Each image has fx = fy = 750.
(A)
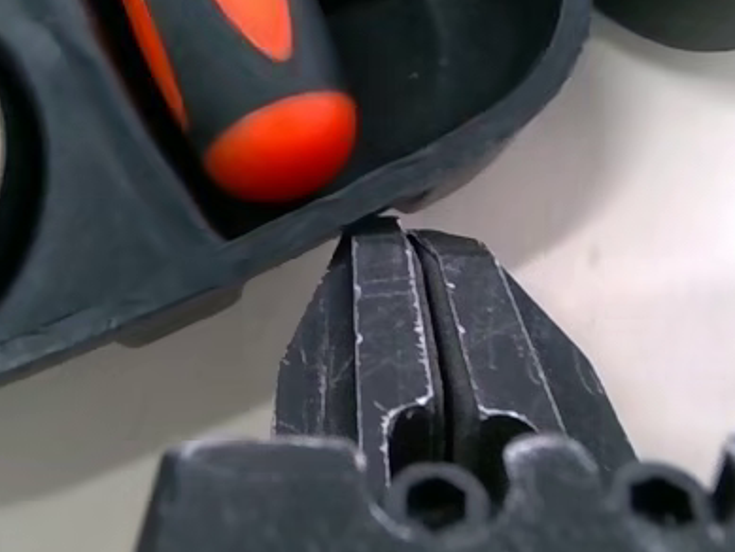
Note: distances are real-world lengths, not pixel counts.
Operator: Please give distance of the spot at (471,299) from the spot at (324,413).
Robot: approx. 2.1cm
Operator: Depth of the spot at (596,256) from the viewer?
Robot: approx. 12.5cm
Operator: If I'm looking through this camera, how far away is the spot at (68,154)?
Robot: approx. 9.9cm
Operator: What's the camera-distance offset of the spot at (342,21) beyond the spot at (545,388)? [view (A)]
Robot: approx. 6.0cm
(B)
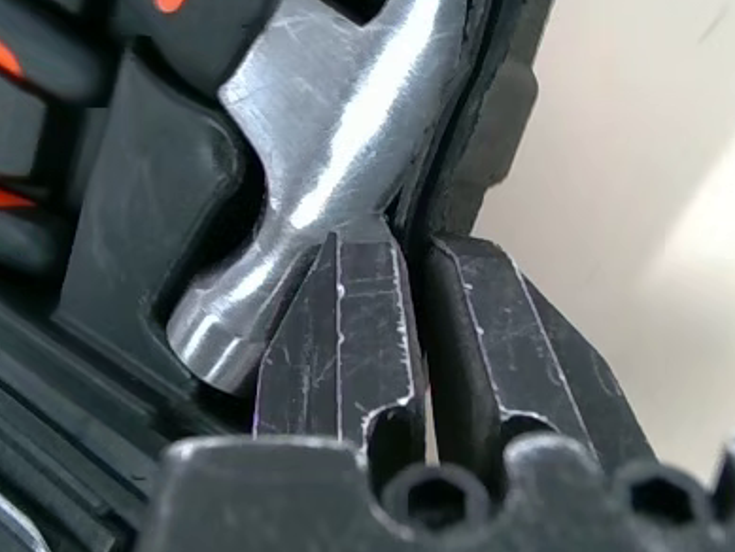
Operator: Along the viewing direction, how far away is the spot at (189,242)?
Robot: approx. 9.8cm
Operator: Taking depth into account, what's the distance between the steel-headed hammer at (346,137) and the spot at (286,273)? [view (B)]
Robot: approx. 1.9cm
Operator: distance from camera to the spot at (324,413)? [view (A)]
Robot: approx. 6.6cm
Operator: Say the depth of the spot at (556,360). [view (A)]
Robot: approx. 7.1cm
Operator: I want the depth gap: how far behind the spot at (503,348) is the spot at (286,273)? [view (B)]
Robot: approx. 3.0cm
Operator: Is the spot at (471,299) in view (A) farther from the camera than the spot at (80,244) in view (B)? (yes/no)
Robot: no
